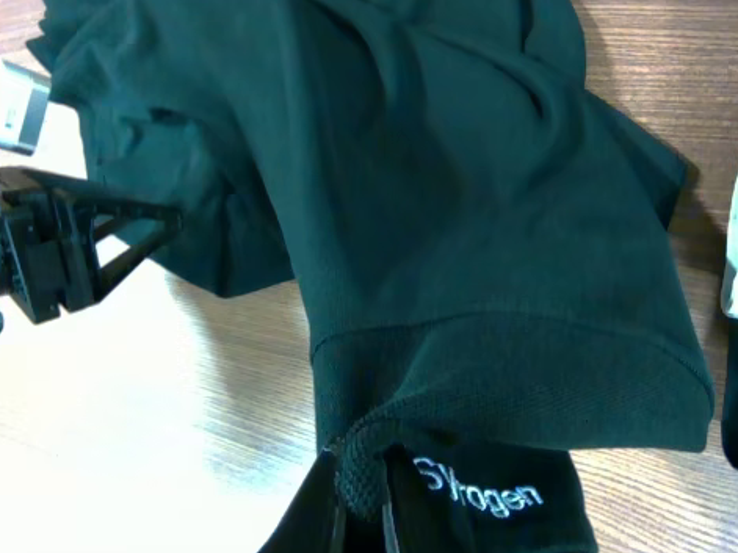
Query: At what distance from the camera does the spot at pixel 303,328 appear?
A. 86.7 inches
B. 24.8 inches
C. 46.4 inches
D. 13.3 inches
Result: D.
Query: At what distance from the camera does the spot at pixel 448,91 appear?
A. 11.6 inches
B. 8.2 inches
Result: A.
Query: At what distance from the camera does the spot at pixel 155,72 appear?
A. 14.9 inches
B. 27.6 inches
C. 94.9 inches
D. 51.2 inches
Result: A.
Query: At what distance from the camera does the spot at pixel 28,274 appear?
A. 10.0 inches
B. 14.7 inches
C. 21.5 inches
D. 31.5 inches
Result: A.
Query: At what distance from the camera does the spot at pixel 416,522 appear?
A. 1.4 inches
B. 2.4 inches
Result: B.
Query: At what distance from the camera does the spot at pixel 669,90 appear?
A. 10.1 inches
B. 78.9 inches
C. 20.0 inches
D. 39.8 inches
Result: A.
